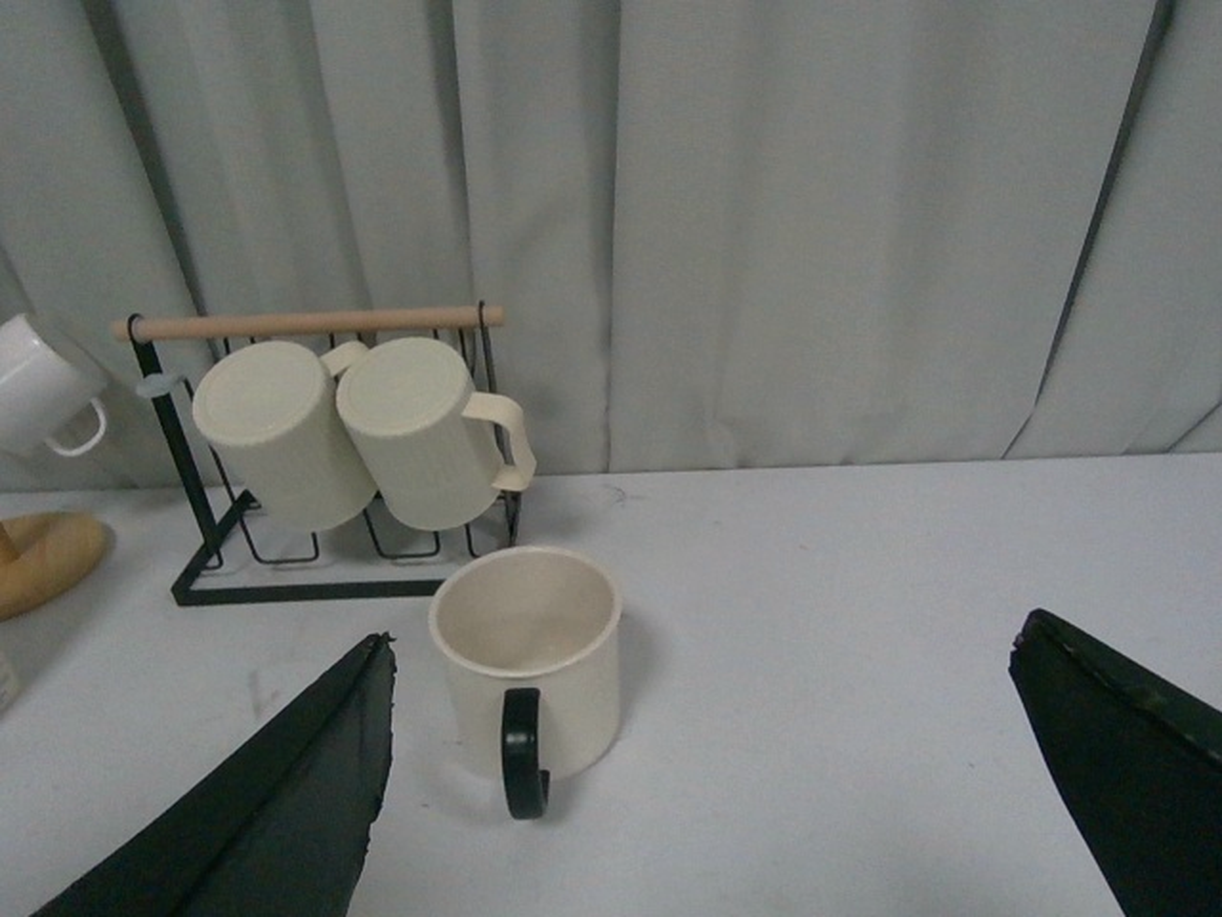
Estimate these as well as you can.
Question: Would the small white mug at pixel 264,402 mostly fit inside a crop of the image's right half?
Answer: No.

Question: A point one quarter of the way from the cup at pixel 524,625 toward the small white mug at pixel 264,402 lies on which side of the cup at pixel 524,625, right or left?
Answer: Left.

